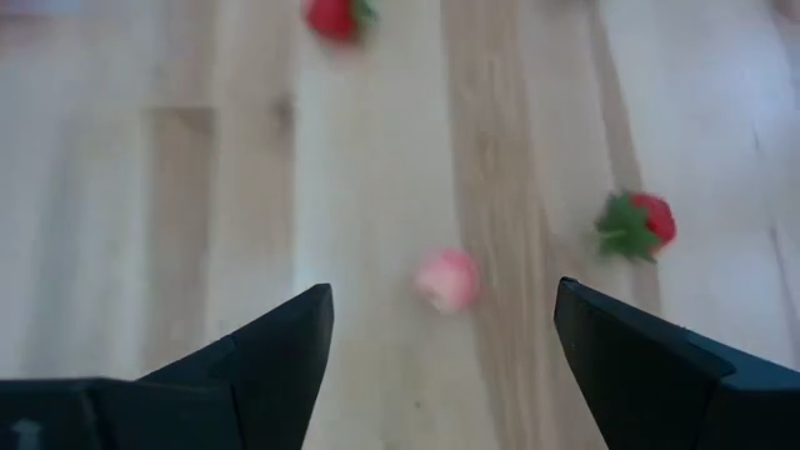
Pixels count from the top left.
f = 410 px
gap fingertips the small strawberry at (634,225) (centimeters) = 13.6
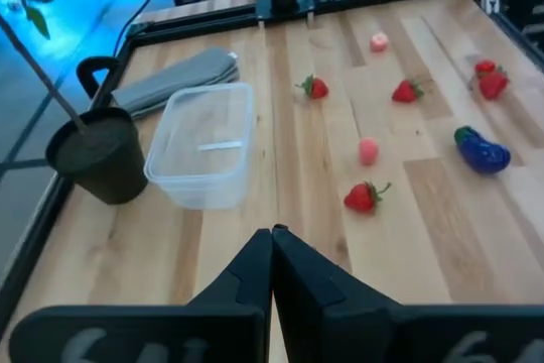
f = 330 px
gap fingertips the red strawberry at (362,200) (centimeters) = 29.7
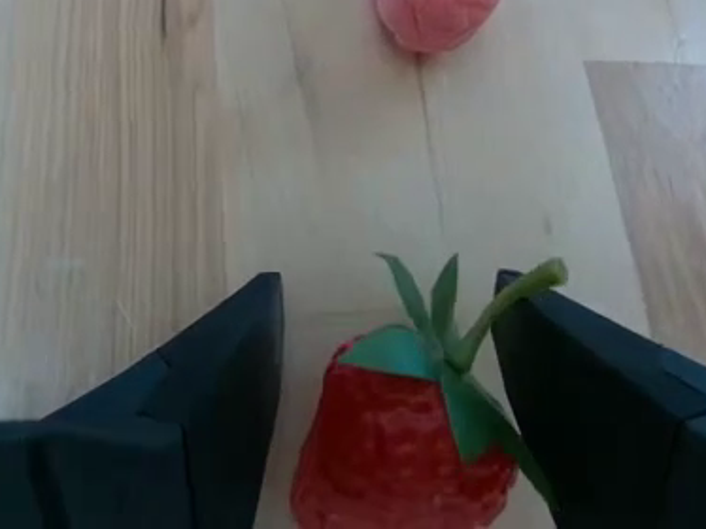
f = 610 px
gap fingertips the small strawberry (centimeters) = 3.1
